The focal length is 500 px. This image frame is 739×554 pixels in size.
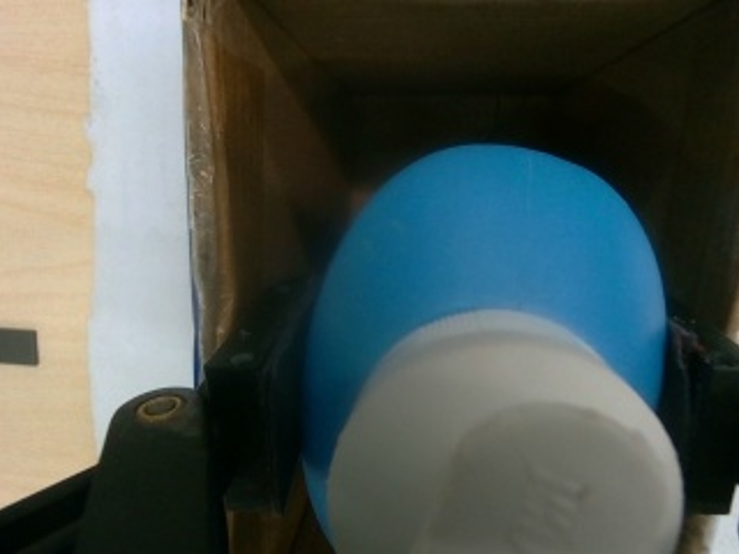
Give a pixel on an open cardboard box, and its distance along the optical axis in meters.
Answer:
[266,148], 0.114 meters

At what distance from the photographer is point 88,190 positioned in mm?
267

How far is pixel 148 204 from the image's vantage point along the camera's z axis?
0.259 meters

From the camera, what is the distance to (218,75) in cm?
8.6

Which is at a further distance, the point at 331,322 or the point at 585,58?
the point at 585,58

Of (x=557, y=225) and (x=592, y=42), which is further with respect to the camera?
(x=592, y=42)

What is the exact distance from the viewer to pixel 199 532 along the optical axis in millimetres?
51

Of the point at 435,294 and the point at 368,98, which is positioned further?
the point at 368,98

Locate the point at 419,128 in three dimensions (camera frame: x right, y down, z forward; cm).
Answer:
(2.4, -7.0, 23.3)

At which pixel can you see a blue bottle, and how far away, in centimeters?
(497, 266), 7.0 centimeters

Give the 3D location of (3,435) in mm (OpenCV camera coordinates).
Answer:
(-208, 91, 300)

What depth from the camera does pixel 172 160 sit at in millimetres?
253

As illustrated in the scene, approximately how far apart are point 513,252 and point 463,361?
0.073 ft

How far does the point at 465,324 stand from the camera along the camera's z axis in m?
0.063

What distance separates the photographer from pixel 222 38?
0.087m

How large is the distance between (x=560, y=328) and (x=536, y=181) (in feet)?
0.080

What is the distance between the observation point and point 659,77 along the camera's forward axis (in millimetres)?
113

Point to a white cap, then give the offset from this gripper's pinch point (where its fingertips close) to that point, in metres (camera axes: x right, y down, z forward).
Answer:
[520,444], offset (-0.004, 0.010, -0.063)

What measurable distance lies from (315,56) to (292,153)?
0.108 ft

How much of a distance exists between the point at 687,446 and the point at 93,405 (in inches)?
11.82
